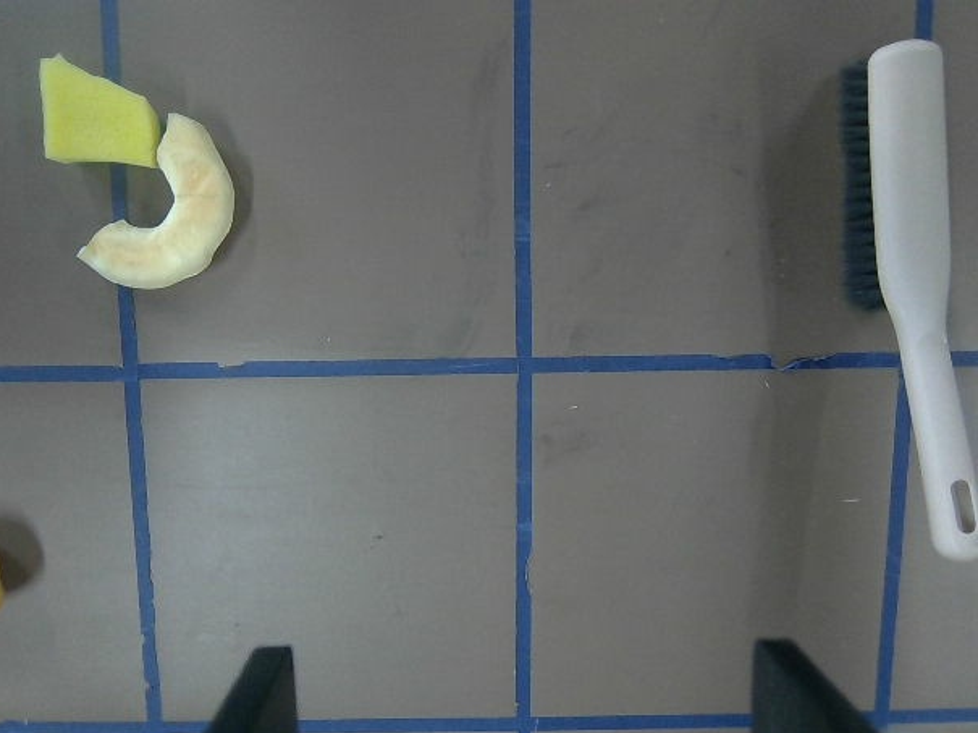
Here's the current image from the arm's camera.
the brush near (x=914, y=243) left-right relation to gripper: right
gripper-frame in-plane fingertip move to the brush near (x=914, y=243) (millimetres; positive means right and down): [228, -113]
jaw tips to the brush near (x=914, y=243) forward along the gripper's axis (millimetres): 249
